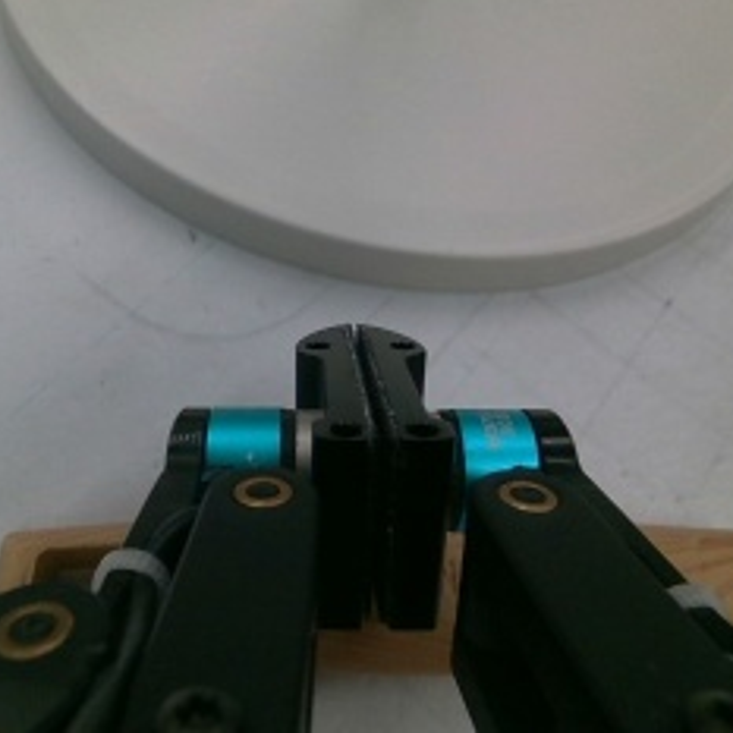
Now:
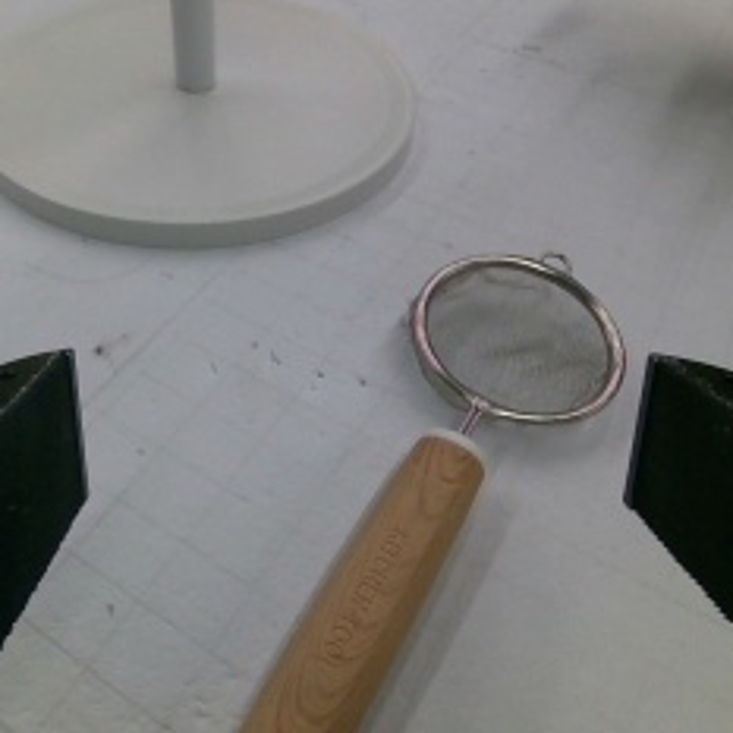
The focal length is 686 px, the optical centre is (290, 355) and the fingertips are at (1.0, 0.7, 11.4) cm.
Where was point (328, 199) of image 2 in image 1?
[638, 234]
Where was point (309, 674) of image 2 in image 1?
out of view
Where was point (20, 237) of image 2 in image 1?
[75, 210]
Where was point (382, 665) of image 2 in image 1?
out of view
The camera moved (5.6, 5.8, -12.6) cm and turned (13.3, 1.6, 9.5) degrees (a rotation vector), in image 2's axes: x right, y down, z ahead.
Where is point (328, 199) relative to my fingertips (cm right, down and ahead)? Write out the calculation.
Same point in image 1: (638, 234)
Lens distortion: small
Without the rotation = (638, 234) rotated by (-13.3, -1.6, -9.5) degrees = (596, 342)
Disparity in x = 596 - 328 = 268 px
Pixels from centre = 596 - 290 = 306 px
Depth = (focal length * move right - pixels from centre * move ahead) / disparity = (686 * 5.6 - 306 * (-12.6)) / 268 = (3841.6 - (-3855.6)) / 268 = 7697.2 / 268 = 28.7 cm
Right of the camera = (x - centre x) * depth / focal length = (328 - 290) * 28.7 / 686 = 1.6 cm
Down from the camera = (y - centre y) * depth / focal length = (199 - 355) * 28.7 / 686 = -6.5 cm
Offset = (right, down, depth) - fingertips = (1.6, -6.5, 28.7) - (1.0, 0.7, 11.4) = (0.6, -7.2, 17.3) cm
Between the fingers? no
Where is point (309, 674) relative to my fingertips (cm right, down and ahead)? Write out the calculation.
Same point in image 1: out of view, so can't triangulate
Estimated depth: about 15.5 cm
Right of the camera = (x - centre x) * depth / focal length = (309 - 290) * 15.5 / 686 = 0.4 cm
Down from the camera = (y - centre y) * depth / focal length = (674 - 355) * 15.5 / 686 = 7.2 cm
Offset = (right, down, depth) - fingertips = (0.4, 7.2, 15.5) - (1.0, 0.7, 11.4) = (-0.6, 6.5, 4.1) cm
Between the fingers? no
